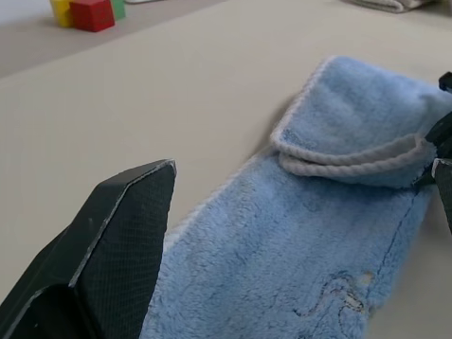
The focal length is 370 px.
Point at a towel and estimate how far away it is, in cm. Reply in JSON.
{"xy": [289, 262], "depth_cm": 18.4}
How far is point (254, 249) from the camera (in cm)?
19.1
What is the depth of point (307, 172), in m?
0.234
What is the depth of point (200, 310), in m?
0.162
